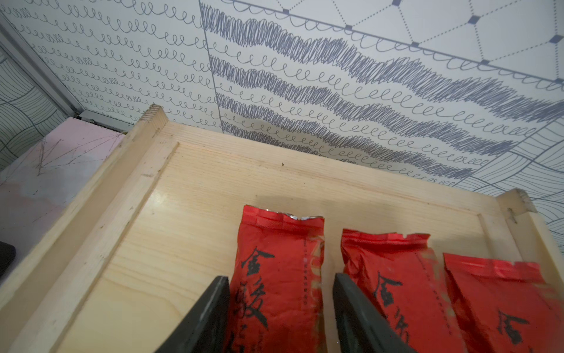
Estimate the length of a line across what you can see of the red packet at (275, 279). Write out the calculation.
Actual size ≈ 4.2 cm
Edge pixels: (231, 279), (321, 279)
Size in the image = 321 - 231 = 90 px
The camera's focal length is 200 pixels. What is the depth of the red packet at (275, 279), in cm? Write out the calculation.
Distance = focal length × actual size / size in the image = 200 × 4.2 / 90 = 9.3 cm
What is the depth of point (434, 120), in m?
0.250
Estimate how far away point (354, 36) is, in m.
0.208
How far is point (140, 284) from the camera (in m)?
0.114
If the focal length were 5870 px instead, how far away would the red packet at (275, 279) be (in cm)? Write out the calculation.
Distance = focal length × actual size / size in the image = 5870 × 4.2 / 90 = 273.9 cm
